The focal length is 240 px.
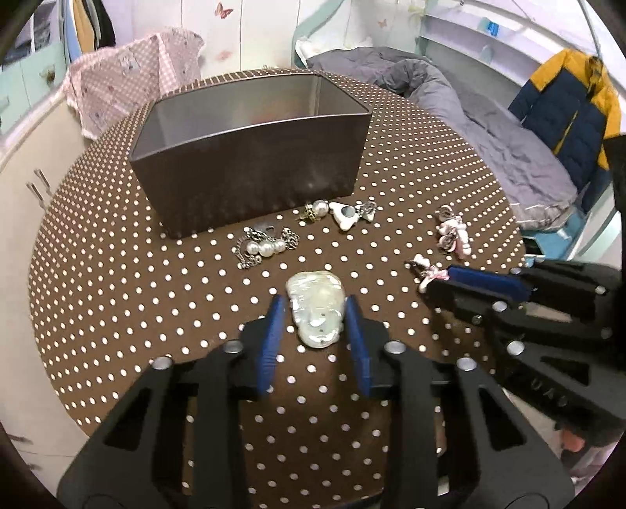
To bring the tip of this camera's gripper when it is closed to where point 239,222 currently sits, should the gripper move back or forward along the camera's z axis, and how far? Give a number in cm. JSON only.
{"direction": "forward", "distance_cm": 2.7}

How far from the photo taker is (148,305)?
0.12 m

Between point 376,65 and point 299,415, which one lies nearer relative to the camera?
point 299,415

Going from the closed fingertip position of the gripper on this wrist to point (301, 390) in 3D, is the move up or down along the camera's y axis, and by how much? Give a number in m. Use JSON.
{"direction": "down", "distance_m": 0.037}

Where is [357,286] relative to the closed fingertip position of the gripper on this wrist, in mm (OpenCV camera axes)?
(25, -9, 6)

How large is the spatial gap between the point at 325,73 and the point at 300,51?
1.33 meters

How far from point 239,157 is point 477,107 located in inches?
51.56

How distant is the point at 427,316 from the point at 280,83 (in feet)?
0.68

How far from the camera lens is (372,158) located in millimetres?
211

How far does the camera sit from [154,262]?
13.2 cm

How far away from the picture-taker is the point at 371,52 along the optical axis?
3.863 ft

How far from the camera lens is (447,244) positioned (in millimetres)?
154

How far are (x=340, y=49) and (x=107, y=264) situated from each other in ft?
5.74

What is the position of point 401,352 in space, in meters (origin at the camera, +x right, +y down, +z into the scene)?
(0.030, 0.037, 0.072)

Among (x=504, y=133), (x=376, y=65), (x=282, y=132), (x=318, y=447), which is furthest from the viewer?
(x=376, y=65)

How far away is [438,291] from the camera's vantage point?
120 millimetres

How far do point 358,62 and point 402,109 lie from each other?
1220 millimetres

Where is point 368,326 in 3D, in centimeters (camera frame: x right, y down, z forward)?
(2.2, 3.4, 9.1)

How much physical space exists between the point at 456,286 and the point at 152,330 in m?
0.17

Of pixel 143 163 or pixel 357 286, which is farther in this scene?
pixel 357 286

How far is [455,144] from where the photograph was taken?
26.0 centimetres

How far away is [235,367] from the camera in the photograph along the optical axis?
6.7 centimetres

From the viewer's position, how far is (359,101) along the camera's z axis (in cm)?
13.5

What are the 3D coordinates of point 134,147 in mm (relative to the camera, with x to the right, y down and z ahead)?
(-99, -53, 99)

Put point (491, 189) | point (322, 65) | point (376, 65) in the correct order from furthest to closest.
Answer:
point (322, 65) → point (376, 65) → point (491, 189)

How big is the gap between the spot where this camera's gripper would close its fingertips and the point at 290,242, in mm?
42

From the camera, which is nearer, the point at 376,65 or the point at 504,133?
the point at 504,133
